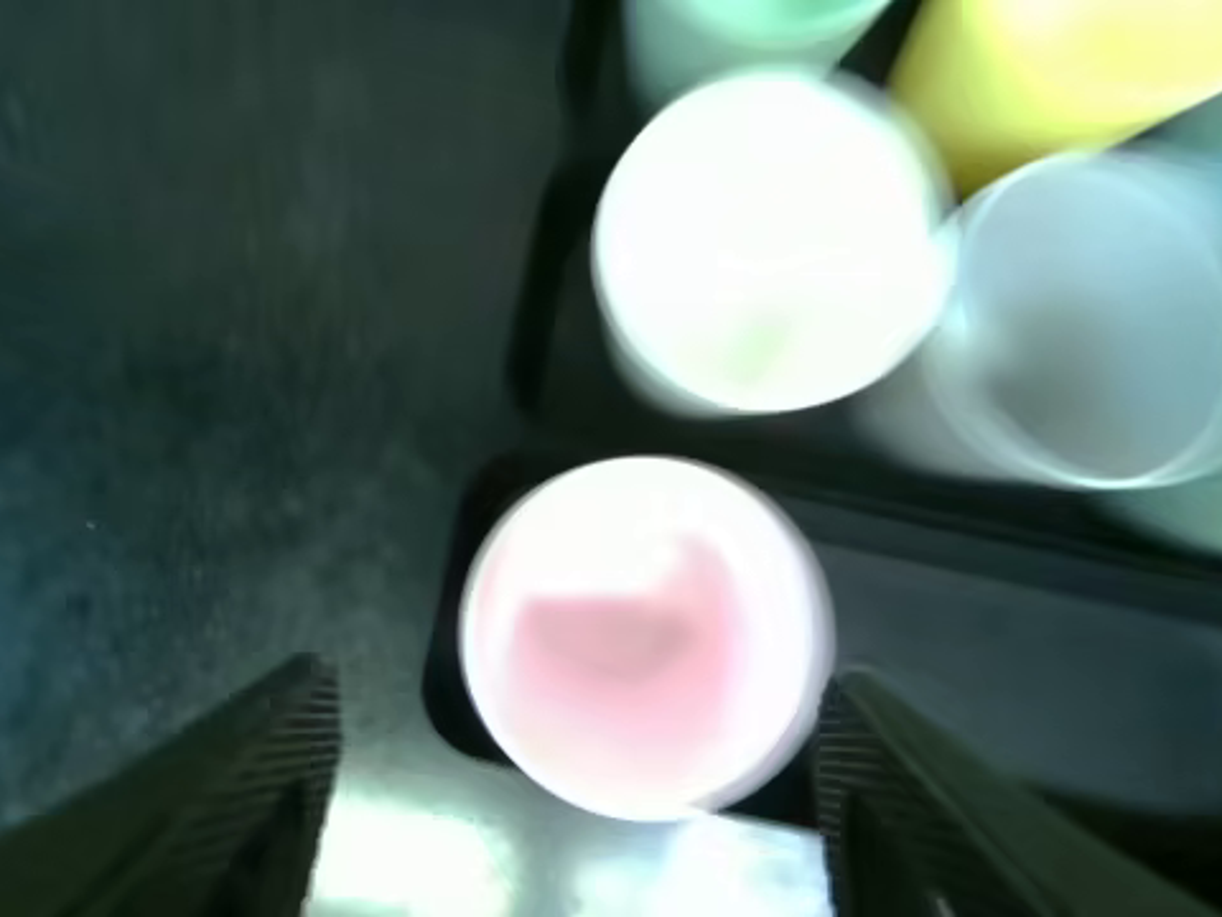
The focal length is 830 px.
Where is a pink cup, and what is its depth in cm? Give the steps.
Location: (660, 729)
Endpoints: (646, 459), (646, 818)
Size in pixels = 818 - 459 = 359 px
Physical size: about 7.8 cm
Distance = focal length * physical size / size in pixels = 830 * 7.8 / 359 = 18.0 cm
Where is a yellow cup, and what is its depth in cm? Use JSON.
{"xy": [1032, 77], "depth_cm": 20.6}
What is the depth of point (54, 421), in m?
0.280
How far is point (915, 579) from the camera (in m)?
0.252
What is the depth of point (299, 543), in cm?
27.6
